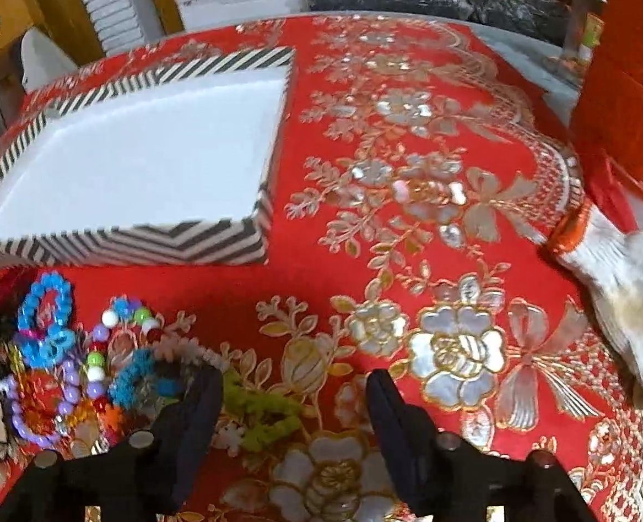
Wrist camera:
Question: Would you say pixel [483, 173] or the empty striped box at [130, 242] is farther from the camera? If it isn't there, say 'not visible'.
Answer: pixel [483, 173]

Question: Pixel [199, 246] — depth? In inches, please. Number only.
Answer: 6.3

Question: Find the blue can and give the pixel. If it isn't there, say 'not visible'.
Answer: not visible

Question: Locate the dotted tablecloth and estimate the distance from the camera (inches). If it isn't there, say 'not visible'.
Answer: not visible

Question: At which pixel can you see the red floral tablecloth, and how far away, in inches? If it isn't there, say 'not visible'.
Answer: [444, 187], 8.1 in

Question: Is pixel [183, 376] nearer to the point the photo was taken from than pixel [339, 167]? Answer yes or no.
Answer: Yes

